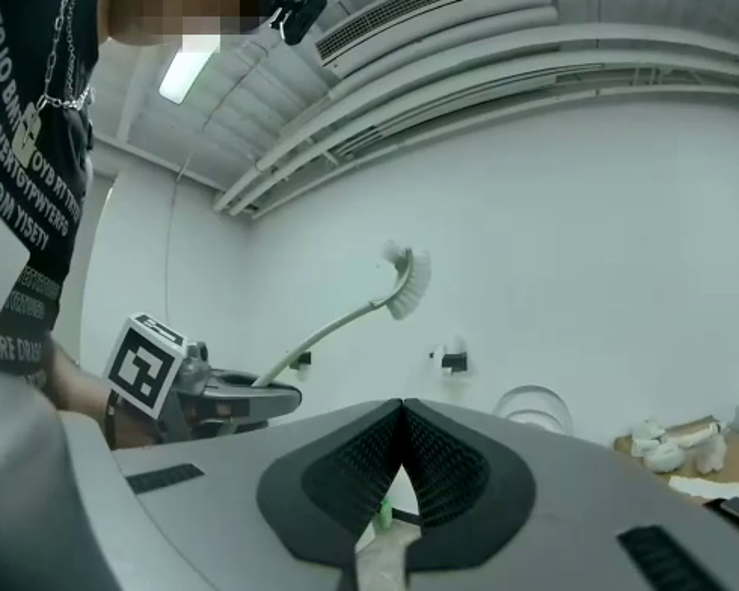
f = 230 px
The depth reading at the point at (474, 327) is 1.02 m.
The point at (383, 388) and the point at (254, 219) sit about 2.34 m from each other.
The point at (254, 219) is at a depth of 2.51 m.
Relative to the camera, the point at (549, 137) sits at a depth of 0.87 m.
